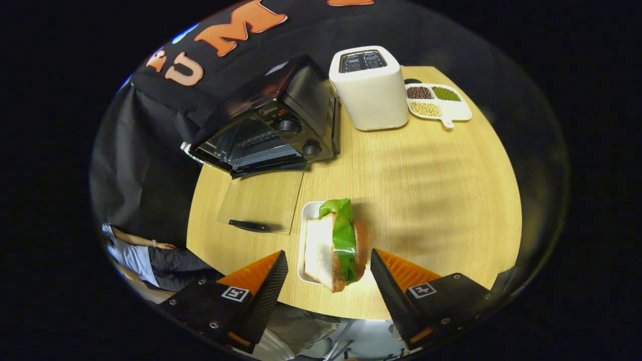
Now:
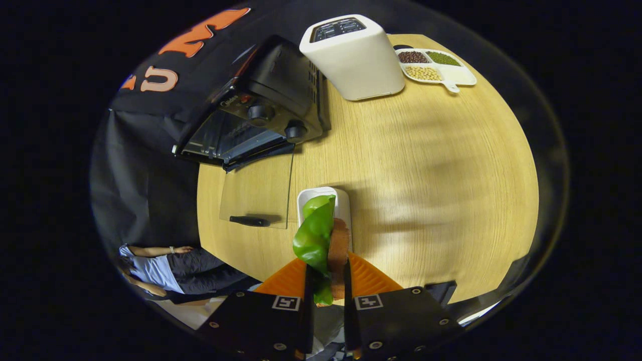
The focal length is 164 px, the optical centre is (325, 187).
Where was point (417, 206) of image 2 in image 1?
[408, 222]
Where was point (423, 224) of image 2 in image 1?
[413, 238]
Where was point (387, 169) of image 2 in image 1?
[385, 190]
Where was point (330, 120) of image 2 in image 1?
[340, 145]
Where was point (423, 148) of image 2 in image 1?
[416, 174]
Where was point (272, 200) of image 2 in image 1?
[275, 210]
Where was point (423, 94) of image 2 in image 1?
[422, 129]
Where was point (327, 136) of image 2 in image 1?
[336, 159]
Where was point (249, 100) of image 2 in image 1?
[284, 114]
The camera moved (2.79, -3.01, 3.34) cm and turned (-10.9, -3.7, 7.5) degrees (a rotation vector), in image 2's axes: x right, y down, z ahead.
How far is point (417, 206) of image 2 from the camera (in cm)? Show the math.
Same point in image 1: (408, 222)
Lens distortion: too large to triangulate
Depth ≈ 21.7 cm
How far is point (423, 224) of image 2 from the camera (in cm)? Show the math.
Same point in image 1: (413, 238)
Lens distortion: too large to triangulate
Depth ≈ 20.9 cm
